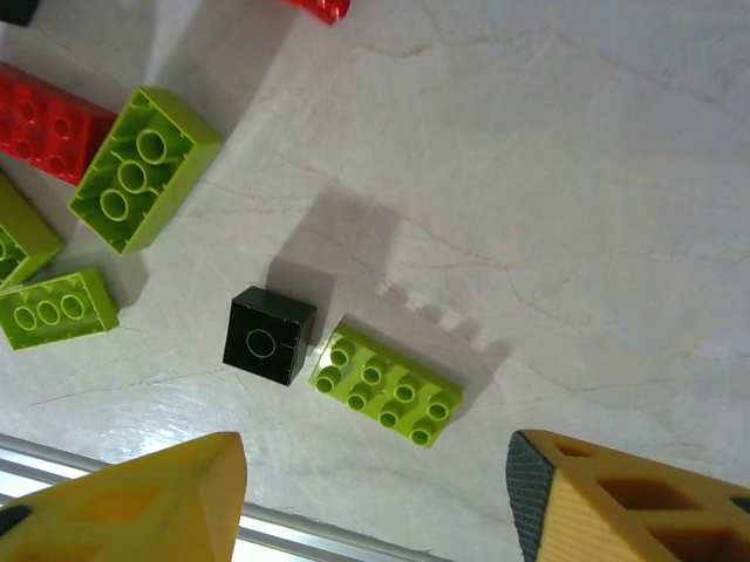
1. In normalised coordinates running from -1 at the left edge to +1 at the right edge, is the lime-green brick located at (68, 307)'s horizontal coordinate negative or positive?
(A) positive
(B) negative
B
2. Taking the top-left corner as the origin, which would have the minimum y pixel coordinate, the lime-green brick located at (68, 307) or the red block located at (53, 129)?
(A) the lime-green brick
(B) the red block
B
